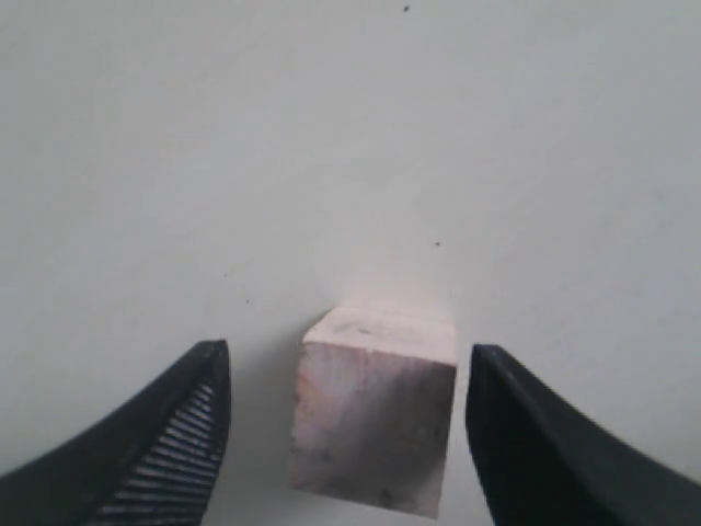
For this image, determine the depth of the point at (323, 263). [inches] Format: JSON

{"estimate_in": 6.7}

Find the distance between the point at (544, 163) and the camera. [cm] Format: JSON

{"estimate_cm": 15.6}

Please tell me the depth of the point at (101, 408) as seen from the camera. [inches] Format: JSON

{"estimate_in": 7.5}

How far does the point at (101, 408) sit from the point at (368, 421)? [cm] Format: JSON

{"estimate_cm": 11.4}

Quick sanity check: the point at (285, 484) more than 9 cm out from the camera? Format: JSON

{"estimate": true}

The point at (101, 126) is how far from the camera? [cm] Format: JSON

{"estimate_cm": 18.2}

